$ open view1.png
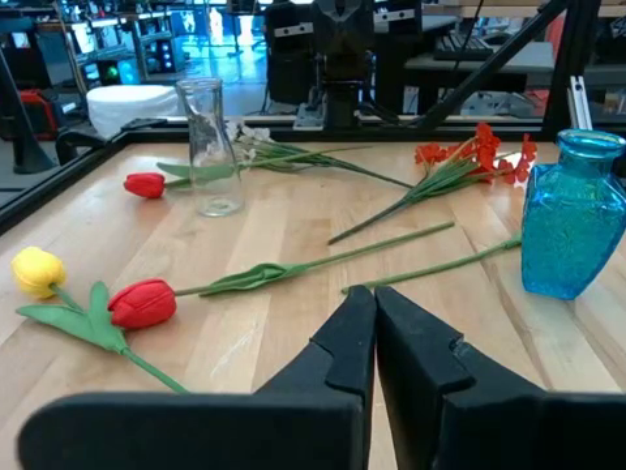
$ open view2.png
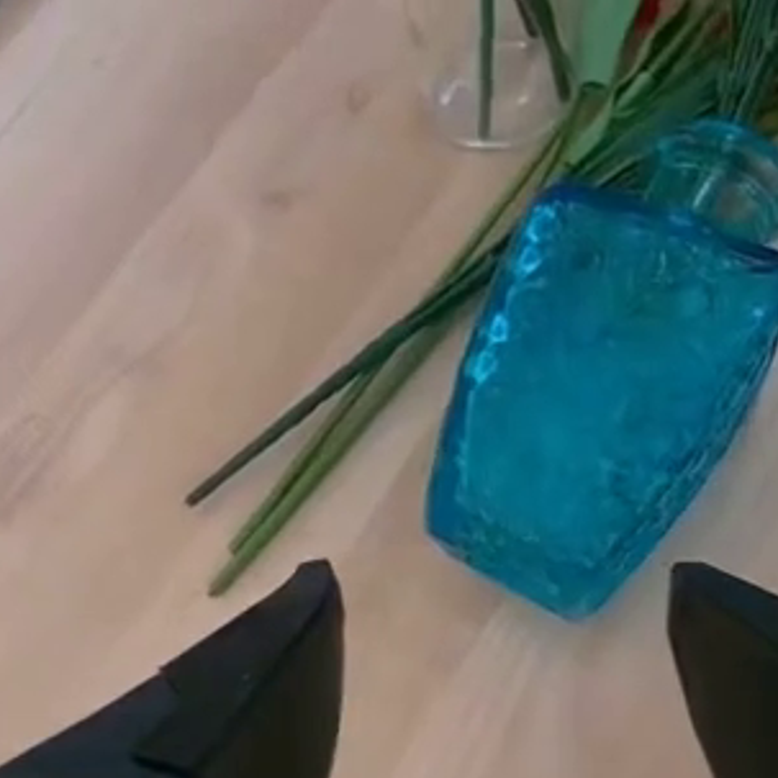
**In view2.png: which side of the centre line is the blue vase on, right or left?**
Right

